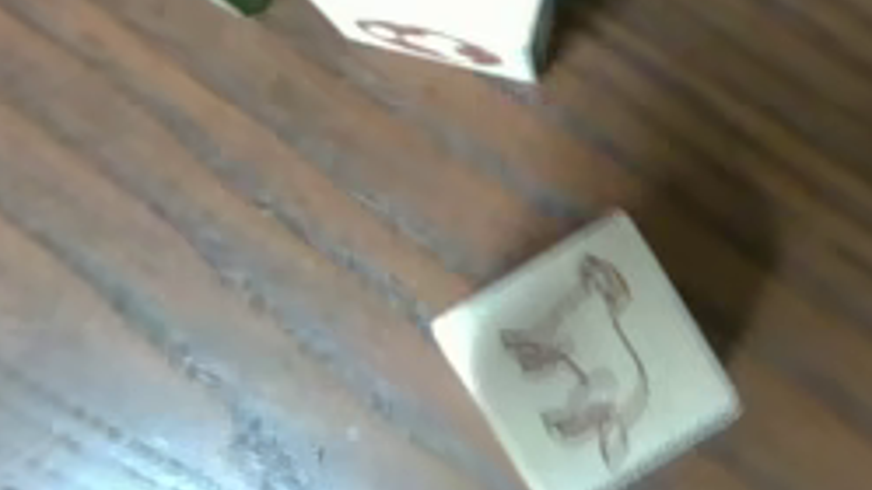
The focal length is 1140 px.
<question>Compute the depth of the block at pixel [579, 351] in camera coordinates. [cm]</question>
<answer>14.7 cm</answer>
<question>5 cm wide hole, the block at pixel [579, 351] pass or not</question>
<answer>yes</answer>
